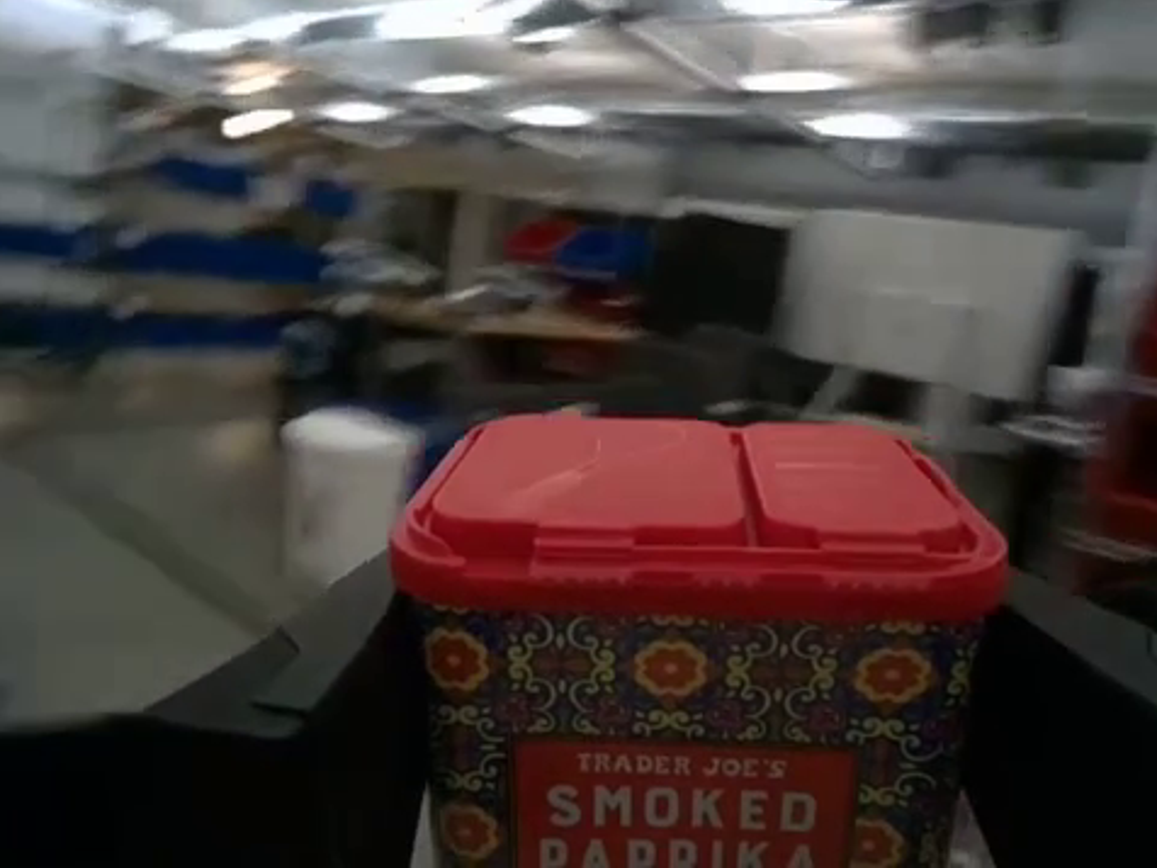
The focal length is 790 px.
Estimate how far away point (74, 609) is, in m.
2.512
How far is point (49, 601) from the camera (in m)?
2.537
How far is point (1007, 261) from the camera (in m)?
4.165
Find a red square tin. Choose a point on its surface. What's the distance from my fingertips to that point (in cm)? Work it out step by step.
Where the fingertips would meet: at (698, 574), depth: about 11.0 cm
Red square tin: at (703, 589), depth: about 7.5 cm
Forward = object depth - fingertip depth = 7.5 - 11.0 = -3.5 cm
Right of the fingertips: about -0.3 cm
Down from the fingertips: about -0.5 cm
Total distance = sqrt(forward^2 + right^2 + down^2) = sqrt((-3.5)^2 + (-0.3)^2 + (-0.5)^2) = 3.5 cm
